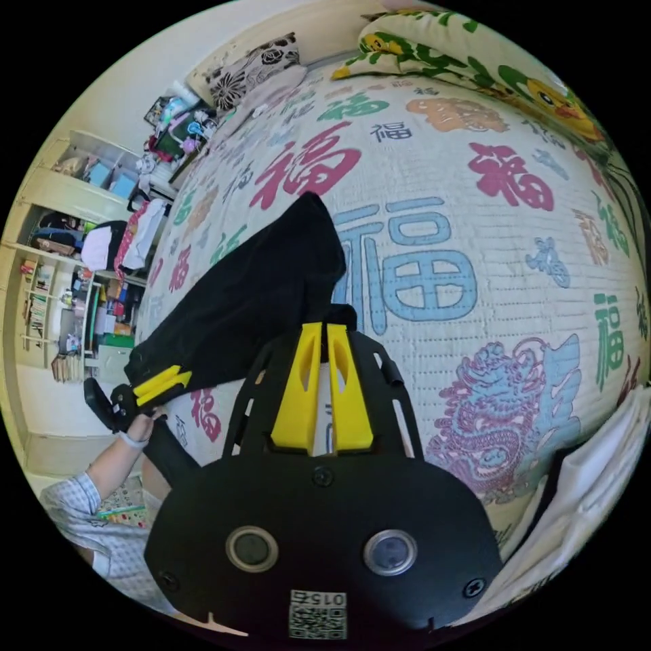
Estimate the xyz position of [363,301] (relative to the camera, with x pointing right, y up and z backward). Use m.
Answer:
(0.032, 0.026, -0.171)

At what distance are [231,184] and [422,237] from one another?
45.0 cm

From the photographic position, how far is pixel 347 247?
18.6 cm

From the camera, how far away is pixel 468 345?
12.8 cm

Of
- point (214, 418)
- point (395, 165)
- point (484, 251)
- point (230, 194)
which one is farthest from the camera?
point (230, 194)

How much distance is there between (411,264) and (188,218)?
664mm

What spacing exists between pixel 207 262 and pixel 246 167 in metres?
0.257

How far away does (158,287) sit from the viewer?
1.554 ft

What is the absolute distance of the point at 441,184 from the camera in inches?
5.84

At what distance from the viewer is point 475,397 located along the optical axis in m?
0.120

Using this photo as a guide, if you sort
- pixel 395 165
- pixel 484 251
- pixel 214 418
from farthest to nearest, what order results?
pixel 214 418, pixel 395 165, pixel 484 251

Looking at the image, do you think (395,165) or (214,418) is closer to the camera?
(395,165)

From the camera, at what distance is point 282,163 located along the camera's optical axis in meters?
0.264

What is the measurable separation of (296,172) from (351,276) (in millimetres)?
221

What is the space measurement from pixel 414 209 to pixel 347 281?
105 millimetres

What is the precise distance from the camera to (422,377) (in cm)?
14.2

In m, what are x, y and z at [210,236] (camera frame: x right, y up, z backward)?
(-0.247, 0.197, -0.329)

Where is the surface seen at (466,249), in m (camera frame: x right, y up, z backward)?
(0.126, 0.073, -0.136)

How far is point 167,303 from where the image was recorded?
40.4 cm

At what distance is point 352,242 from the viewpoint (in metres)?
0.184

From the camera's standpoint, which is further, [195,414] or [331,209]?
[195,414]

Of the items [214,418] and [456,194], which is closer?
[456,194]

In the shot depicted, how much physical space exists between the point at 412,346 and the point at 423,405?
0.050 metres
